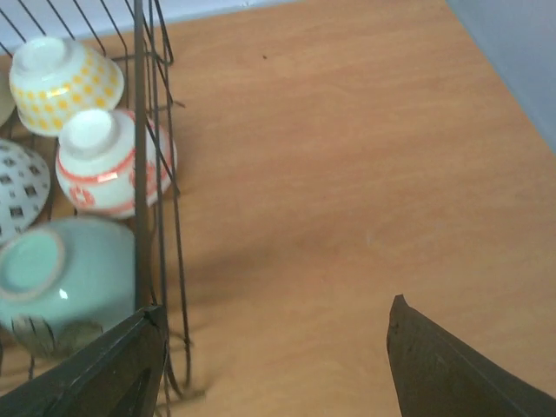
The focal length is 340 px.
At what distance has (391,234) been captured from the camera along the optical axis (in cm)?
32.3

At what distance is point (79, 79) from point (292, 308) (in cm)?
31.0

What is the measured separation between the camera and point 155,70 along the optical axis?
429 mm

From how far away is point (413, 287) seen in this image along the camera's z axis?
29.9 cm

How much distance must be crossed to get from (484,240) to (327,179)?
0.16 metres

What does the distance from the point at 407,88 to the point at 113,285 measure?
37.4 centimetres

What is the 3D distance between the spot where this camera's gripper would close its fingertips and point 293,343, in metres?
0.20

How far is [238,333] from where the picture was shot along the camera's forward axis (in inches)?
11.36

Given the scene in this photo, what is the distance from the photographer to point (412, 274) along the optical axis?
304 millimetres

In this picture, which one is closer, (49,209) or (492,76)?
(49,209)

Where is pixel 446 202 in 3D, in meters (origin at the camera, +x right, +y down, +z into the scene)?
(0.169, -0.003, 0.335)

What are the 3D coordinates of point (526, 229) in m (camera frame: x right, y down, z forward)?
(0.236, 0.022, 0.318)

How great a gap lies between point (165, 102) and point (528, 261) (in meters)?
0.42

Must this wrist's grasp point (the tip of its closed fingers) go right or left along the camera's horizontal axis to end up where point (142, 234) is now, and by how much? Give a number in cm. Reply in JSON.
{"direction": "left", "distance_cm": 6.7}

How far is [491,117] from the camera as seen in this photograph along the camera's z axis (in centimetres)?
38.0

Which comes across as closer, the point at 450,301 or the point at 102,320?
the point at 102,320

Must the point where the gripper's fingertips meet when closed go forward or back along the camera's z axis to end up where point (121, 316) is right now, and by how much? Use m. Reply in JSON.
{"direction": "forward", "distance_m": 0.162}

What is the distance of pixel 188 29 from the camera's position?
0.47m

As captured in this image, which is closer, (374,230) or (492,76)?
(374,230)

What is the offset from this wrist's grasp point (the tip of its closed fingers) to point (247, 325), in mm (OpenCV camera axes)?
(-25, 68, 196)

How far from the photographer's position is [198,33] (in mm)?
469

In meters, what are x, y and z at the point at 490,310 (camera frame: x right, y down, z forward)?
(0.182, 0.089, 0.287)

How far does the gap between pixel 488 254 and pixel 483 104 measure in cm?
18.4

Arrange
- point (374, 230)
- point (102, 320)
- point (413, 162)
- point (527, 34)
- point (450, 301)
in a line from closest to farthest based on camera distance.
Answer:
point (102, 320) < point (450, 301) < point (374, 230) < point (413, 162) < point (527, 34)

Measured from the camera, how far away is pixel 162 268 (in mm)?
315

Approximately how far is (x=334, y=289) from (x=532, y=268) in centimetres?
17.7

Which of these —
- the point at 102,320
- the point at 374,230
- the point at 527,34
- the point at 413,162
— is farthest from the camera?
the point at 527,34
